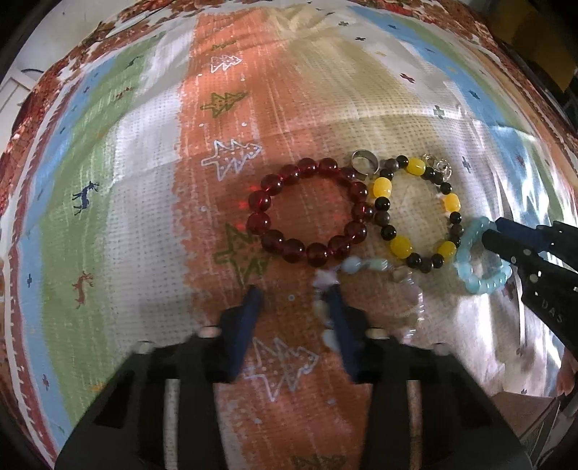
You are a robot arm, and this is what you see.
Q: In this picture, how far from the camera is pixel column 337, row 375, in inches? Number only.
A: 4
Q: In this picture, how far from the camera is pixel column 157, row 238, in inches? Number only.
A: 5
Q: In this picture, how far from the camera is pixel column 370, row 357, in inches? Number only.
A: 3
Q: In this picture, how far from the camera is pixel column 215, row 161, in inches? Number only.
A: 6
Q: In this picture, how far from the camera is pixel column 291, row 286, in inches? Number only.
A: 5
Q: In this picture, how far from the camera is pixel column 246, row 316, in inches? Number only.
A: 4
